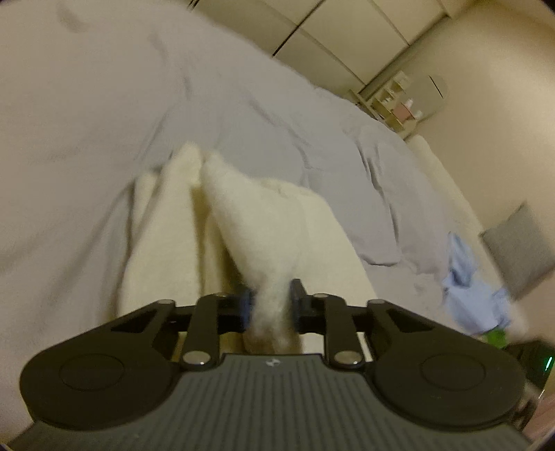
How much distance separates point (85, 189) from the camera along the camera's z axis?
0.17m

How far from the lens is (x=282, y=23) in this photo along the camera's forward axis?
1.61 meters

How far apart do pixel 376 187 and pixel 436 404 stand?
788 mm

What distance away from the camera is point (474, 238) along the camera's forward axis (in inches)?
43.94

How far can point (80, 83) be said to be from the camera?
21.9 cm

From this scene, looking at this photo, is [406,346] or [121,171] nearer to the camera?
[406,346]

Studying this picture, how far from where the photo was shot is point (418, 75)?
69.22 inches

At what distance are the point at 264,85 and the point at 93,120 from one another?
50.0 cm

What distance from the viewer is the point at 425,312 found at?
1.649 ft

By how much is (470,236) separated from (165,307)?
5.022 ft

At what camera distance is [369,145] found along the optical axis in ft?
2.96

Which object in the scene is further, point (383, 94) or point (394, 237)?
point (383, 94)

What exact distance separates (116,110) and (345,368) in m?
0.33

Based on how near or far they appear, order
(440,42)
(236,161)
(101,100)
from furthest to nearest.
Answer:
(440,42) → (236,161) → (101,100)

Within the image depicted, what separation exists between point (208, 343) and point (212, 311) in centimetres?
2.2

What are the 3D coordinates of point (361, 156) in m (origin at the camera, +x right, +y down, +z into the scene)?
(0.297, -0.224, 0.836)

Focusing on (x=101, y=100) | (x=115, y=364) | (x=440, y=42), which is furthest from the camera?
(x=440, y=42)

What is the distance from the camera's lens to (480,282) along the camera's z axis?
2.432 ft

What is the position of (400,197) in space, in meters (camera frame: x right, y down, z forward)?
(0.397, -0.078, 0.752)

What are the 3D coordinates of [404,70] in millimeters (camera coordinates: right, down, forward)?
(1203, -1404, 1875)

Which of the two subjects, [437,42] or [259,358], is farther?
[437,42]

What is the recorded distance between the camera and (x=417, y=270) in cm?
62.4

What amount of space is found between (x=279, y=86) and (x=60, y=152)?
0.66 meters
